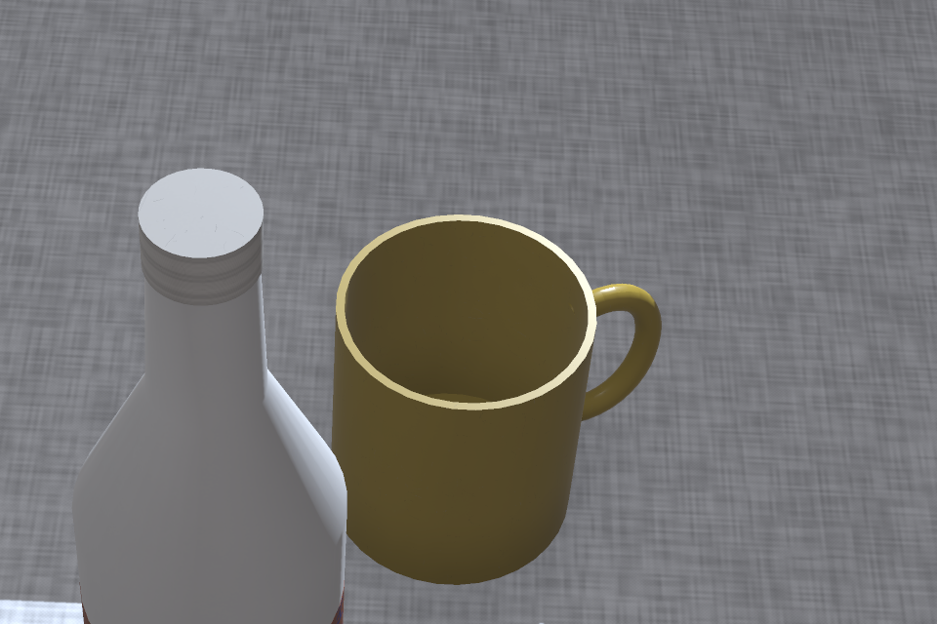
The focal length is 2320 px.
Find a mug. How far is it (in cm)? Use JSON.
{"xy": [474, 346], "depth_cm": 88.8}
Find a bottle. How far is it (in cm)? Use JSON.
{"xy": [208, 442], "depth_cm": 59.6}
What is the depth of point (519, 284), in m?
0.854
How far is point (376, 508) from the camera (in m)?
0.837
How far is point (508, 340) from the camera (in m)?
0.880
